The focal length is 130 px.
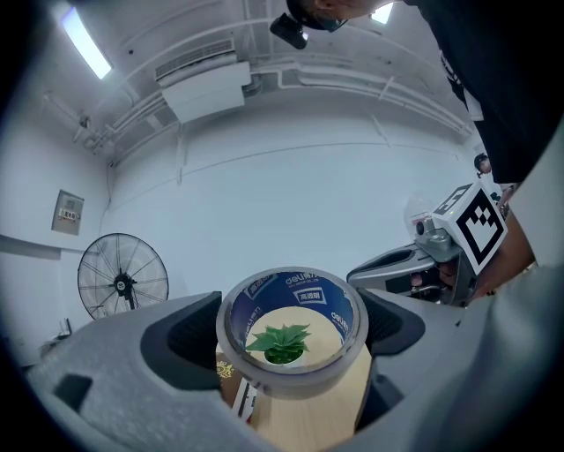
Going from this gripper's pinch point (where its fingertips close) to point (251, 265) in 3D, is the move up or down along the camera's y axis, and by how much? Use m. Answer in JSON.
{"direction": "down", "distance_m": 0.259}

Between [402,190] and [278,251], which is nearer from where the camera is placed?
[278,251]

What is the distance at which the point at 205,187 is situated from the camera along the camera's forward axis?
1.173m

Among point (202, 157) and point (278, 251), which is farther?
point (202, 157)

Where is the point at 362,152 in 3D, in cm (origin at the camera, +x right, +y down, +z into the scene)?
(88.7, -83.9, 127.7)

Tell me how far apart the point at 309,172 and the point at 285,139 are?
507 millimetres

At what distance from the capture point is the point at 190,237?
1.066 meters

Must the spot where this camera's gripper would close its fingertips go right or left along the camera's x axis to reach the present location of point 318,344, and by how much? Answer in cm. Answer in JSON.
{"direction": "right", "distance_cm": 11.2}

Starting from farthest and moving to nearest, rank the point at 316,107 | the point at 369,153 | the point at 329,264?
1. the point at 316,107
2. the point at 369,153
3. the point at 329,264

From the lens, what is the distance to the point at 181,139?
1260mm

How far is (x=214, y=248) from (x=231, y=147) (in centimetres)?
107.7

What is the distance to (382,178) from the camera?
1.202 meters

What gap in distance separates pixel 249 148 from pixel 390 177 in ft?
5.178

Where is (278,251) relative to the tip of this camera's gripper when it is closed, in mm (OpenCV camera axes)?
(-53, 146, 935)

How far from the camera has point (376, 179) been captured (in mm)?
1198

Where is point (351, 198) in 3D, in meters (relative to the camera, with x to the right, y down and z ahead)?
(0.616, -0.258, 1.147)

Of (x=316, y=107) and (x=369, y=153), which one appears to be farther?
(x=316, y=107)

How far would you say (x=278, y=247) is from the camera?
1050 millimetres

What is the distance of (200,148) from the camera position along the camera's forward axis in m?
1.297

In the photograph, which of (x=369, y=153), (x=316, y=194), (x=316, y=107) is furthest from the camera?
(x=316, y=107)

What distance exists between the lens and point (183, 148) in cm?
130.0

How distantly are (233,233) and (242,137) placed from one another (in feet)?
3.622

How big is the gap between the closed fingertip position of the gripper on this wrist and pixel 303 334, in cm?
29.5

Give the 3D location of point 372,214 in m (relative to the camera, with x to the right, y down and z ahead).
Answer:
(0.818, -0.103, 1.112)

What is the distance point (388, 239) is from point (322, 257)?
0.673m

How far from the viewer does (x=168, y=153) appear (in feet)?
4.209

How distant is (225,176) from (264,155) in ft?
1.459
